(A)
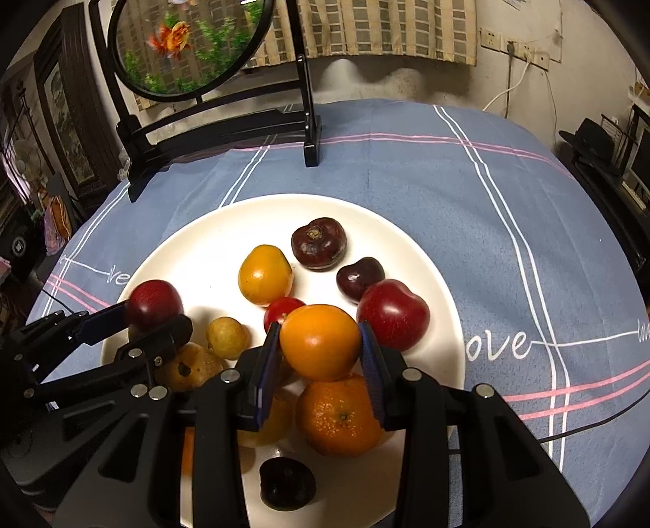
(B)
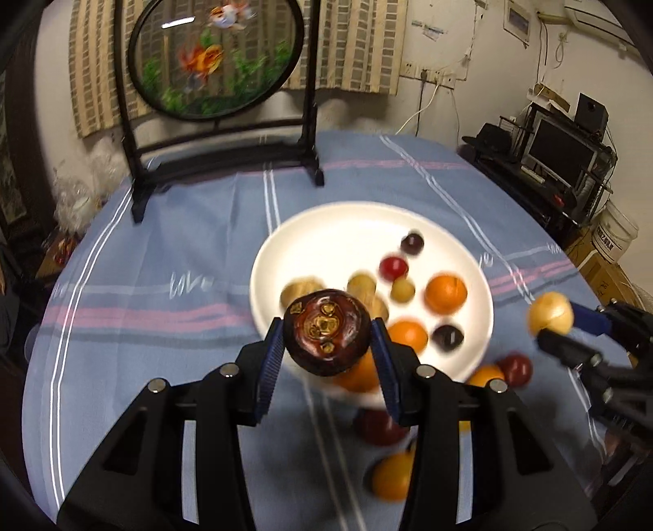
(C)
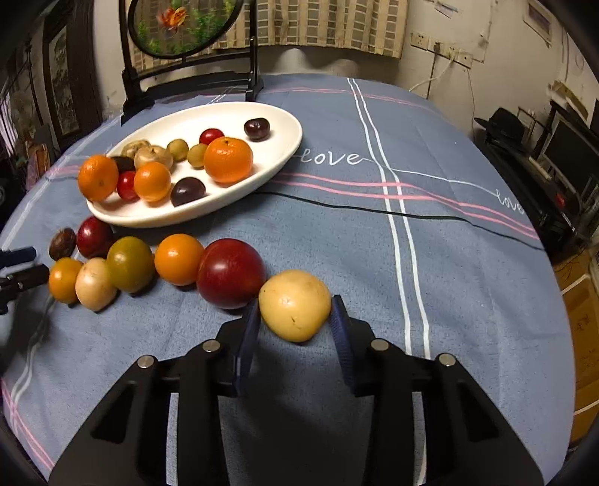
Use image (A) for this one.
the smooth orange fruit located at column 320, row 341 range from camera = 99 mm
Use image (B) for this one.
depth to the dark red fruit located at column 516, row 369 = 172 mm
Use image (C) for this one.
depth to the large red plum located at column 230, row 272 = 114 mm
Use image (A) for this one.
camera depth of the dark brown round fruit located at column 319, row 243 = 178 mm
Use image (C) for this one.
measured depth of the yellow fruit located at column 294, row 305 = 107 mm
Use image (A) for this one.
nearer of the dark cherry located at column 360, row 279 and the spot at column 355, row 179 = the dark cherry located at column 360, row 279
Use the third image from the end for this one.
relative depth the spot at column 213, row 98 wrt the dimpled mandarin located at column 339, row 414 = 202 mm
